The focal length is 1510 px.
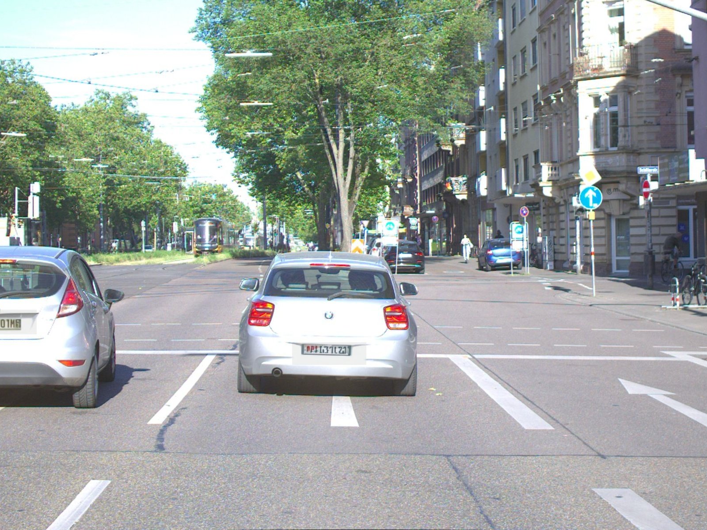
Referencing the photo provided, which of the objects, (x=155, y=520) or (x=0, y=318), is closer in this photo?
(x=155, y=520)

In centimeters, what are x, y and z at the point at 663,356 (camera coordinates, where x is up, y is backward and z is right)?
(-126, -2107, 431)

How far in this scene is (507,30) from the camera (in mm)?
76624

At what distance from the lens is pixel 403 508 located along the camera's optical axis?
8.89 meters

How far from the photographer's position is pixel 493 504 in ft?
30.1

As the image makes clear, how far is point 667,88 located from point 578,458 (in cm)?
4902

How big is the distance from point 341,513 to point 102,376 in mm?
5262

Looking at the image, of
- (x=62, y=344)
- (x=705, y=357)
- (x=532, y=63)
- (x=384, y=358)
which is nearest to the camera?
(x=62, y=344)

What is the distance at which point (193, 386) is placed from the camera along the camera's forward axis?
1571 centimetres

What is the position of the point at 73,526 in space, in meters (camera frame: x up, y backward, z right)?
(-1.37, -7.97, -1.48)

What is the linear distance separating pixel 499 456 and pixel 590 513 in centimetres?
235

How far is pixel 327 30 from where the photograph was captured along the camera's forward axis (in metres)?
70.1

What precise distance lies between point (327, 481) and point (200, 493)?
874 mm

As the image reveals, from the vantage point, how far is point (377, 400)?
14781 millimetres

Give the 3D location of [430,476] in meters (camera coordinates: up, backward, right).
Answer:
(-1.40, -10.12, 0.51)

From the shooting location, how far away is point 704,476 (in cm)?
1033

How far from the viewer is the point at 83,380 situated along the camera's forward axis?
42.9ft

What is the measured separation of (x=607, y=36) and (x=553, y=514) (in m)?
52.8

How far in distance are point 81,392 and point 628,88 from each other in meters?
46.9

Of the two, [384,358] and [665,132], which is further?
[665,132]

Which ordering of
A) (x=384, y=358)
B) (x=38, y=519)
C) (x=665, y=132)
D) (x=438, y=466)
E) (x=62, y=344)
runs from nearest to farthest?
(x=38, y=519), (x=438, y=466), (x=62, y=344), (x=384, y=358), (x=665, y=132)

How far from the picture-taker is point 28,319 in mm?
13060

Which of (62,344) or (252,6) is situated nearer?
(62,344)
